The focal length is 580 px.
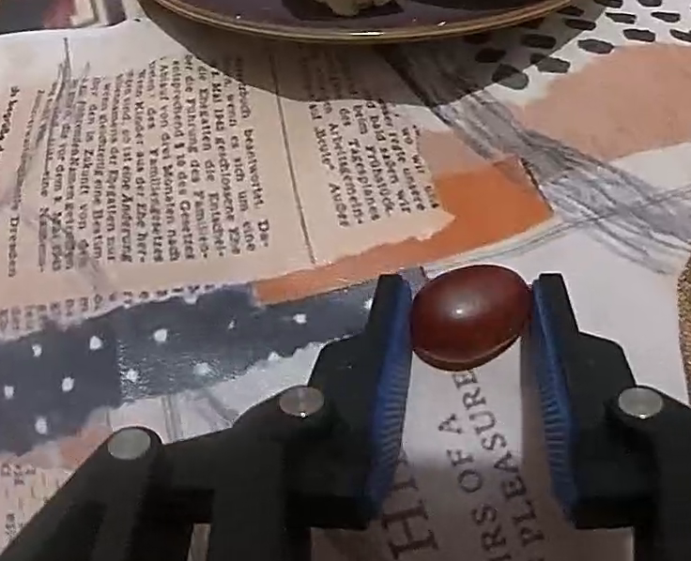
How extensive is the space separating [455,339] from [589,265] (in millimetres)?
42

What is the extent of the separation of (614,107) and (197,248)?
123mm

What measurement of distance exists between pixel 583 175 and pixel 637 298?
1.49 inches

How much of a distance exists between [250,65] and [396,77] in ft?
0.148

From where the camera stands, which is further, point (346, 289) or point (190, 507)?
point (346, 289)

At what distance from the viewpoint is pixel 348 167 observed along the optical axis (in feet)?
0.489

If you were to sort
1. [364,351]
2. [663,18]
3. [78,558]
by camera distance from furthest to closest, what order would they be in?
[663,18] → [364,351] → [78,558]

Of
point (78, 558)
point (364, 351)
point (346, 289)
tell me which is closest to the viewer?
point (78, 558)

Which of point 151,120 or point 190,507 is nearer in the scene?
point 190,507

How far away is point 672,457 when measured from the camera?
0.213 ft

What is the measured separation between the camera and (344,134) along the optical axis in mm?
154

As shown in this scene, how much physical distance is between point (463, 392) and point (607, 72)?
0.110m

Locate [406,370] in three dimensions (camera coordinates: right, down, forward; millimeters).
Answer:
(11, 18, 113)

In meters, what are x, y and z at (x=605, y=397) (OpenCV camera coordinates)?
(0.038, 0.019, 0.081)

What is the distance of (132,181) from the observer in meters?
0.147

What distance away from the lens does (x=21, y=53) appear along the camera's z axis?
161 mm

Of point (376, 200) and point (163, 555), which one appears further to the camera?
point (376, 200)

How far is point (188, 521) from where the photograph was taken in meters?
0.079

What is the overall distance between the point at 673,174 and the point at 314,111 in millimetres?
103

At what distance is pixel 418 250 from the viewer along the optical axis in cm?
13.9

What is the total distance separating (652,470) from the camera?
0.067m

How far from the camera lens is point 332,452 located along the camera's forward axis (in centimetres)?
8.2

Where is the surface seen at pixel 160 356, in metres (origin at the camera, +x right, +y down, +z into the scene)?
(-0.042, 0.018, 0.127)
